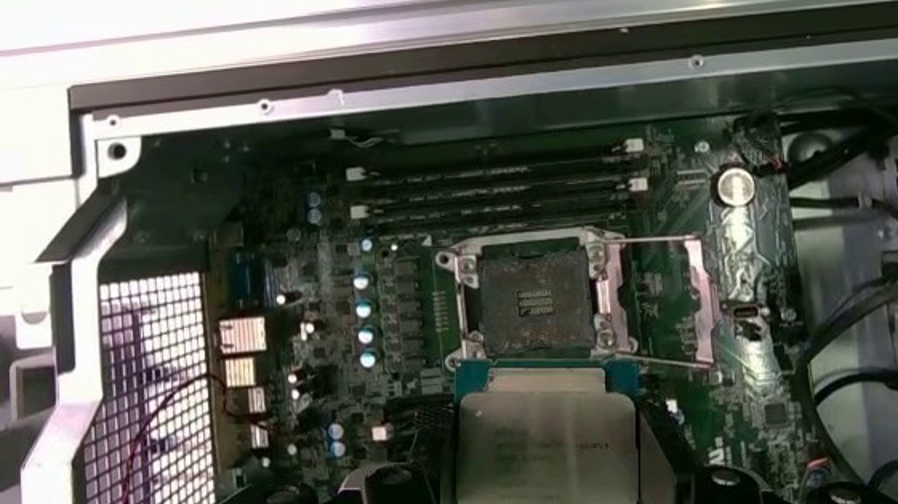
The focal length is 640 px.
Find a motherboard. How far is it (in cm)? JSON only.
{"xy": [386, 263], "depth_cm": 34.5}
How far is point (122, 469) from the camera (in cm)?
23.9
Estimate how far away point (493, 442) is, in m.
0.157
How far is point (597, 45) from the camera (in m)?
0.200
